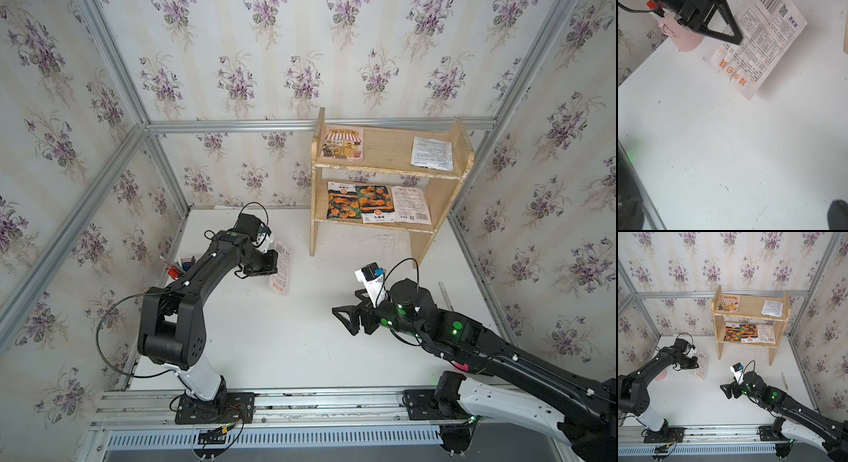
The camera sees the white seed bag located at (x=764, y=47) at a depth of 330mm.
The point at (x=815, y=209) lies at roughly 288mm from the camera.
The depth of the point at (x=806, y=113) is 353mm.
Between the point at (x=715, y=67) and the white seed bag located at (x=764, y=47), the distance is 92mm.
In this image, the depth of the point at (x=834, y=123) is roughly 328mm.
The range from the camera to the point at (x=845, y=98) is 340mm.
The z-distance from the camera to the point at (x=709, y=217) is 336mm.
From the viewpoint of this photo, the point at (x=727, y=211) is 330mm away.
